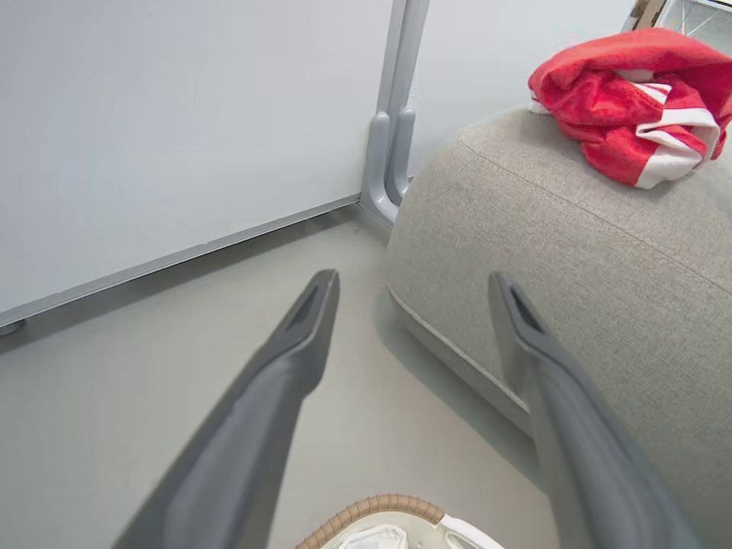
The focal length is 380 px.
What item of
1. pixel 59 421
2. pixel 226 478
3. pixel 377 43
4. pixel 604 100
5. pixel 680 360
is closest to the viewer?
pixel 226 478

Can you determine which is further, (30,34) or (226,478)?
(30,34)

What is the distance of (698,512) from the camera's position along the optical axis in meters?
0.289

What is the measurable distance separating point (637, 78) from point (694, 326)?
8.59 inches

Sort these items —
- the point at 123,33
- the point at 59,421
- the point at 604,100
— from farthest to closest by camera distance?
the point at 59,421
the point at 123,33
the point at 604,100

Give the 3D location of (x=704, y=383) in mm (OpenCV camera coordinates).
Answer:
(262, 86, 255)

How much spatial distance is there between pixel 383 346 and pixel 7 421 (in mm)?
451

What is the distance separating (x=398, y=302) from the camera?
1.591 feet

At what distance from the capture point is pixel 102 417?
1.461 feet

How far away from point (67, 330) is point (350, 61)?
53.8 centimetres

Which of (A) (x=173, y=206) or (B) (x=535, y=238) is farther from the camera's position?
(A) (x=173, y=206)

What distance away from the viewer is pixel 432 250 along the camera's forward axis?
403mm

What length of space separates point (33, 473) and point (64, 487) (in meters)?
0.038

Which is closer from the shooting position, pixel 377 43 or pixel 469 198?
pixel 469 198

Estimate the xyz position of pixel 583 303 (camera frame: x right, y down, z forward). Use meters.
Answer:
(0.188, 0.026, 0.301)

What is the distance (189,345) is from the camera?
52.7 cm

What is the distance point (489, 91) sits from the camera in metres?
0.810

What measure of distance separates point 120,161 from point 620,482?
0.509 metres

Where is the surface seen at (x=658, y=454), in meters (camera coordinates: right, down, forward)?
(0.256, 0.159, 0.296)

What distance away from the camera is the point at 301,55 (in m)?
0.484

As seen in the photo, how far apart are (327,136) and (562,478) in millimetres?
600

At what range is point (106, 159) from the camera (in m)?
0.415

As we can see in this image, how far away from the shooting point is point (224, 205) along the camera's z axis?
54.9cm
